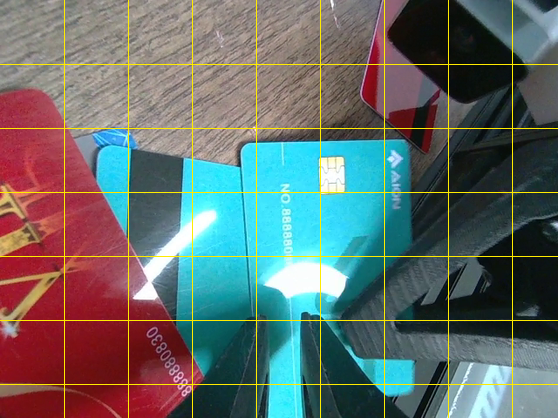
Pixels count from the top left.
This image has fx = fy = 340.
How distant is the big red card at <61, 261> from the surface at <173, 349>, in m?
0.031
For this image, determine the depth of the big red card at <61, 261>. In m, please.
0.065
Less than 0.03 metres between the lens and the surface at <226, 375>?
no
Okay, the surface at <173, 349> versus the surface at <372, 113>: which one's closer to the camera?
surface at <173, 349>
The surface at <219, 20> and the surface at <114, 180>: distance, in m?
0.050
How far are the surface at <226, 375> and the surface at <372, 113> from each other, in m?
0.108
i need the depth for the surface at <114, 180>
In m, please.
0.073
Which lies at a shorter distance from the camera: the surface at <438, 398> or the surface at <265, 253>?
surface at <265, 253>
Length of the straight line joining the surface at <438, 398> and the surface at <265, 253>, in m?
0.140
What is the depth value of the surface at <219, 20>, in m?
0.089
